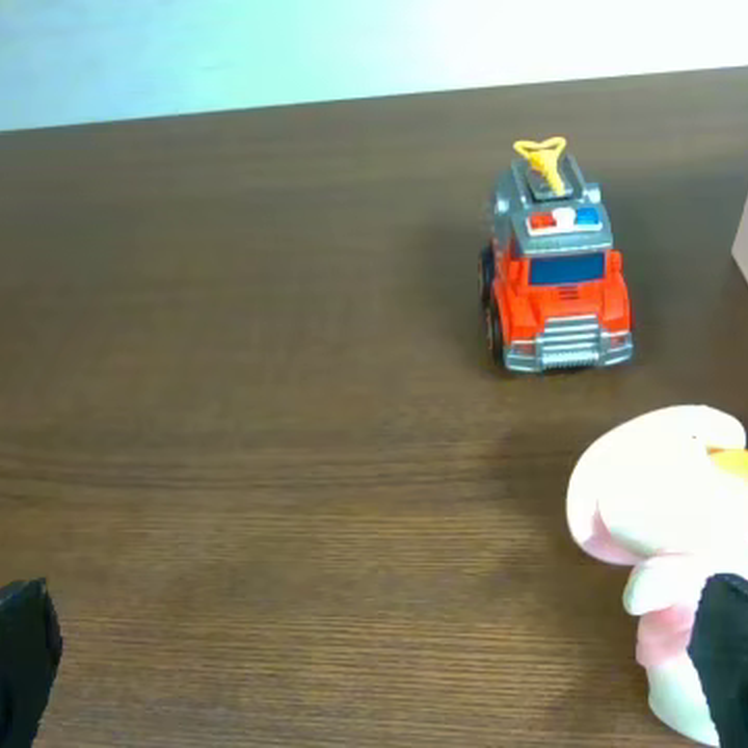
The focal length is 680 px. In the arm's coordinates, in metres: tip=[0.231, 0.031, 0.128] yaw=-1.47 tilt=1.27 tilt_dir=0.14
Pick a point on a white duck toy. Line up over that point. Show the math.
White duck toy: pixel (665, 489)
Where the gripper would land: below the image
Error right in the image ≈ 0.081 m
Error up in the image ≈ 0.085 m
Image right, in the arm's axes = (cos(yaw), sin(yaw)) = (cos(-1.47), sin(-1.47)) = (0.101, -0.995)
Image up, in the arm's axes = (-sin(yaw), cos(yaw)) = (0.995, 0.101)
Move = error right · image right + error up · image up = 0.081 · (0.101, -0.995) + 0.085 · (0.995, 0.101) = (0.093, -0.072) m
Goal = tip + move = (0.231, 0.031) + (0.093, -0.072) = (0.324, -0.041) m
Length of the move = √(0.093² + (-0.072)²) = 0.118 m
Lined up to begin with (within 0.02 m)? 0.118 ≥ 0.02, so no
